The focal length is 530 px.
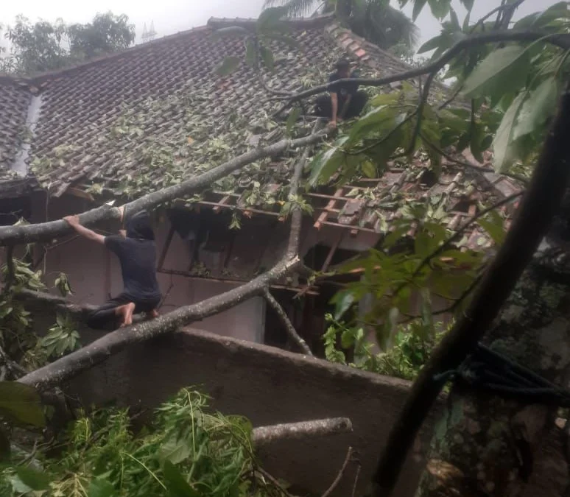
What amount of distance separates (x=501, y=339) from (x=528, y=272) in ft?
0.50

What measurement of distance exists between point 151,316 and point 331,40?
7.38 metres

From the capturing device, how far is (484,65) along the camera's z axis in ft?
3.67

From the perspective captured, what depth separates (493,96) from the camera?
1.23 meters

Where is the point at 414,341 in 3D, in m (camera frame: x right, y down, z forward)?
(0.94, 0.68, 3.86)

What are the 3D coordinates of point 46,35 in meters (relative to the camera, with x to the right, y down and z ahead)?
(-6.81, -6.08, 15.13)

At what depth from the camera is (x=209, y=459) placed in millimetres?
2203

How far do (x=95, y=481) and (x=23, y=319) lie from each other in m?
4.10

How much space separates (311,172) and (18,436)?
402 centimetres

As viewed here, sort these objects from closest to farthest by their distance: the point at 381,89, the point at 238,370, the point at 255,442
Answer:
the point at 255,442, the point at 238,370, the point at 381,89

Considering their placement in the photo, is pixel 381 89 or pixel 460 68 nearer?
pixel 460 68

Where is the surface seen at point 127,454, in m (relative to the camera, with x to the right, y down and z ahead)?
(-0.63, 0.83, 2.12)

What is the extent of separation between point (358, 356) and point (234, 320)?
2515 mm

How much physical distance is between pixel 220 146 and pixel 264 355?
3.37 m

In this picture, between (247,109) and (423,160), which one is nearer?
(423,160)

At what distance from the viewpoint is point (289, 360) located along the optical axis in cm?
398

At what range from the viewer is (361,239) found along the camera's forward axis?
5.31 metres

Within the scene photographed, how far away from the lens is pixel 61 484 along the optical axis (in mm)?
2266

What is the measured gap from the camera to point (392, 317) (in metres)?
1.39

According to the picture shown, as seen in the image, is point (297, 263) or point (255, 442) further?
point (297, 263)

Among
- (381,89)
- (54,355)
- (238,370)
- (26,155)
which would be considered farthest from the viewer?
(26,155)

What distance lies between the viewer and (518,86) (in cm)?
114

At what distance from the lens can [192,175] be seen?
620 centimetres
